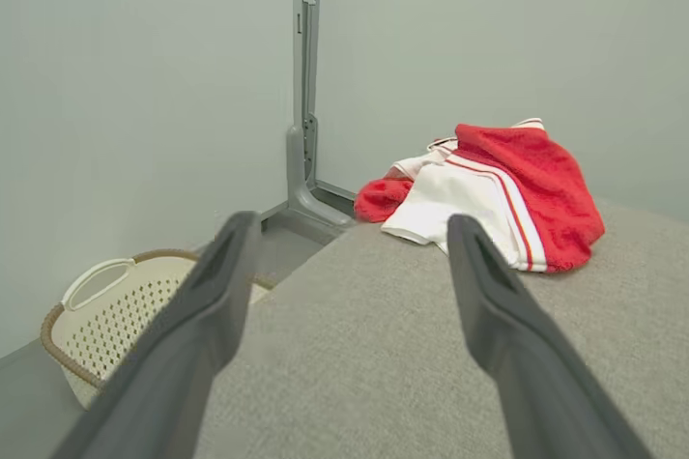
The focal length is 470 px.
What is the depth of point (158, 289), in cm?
74.6
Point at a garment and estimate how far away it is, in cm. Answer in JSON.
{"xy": [499, 176], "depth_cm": 41.8}
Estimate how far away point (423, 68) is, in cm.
89.0
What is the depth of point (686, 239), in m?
0.422
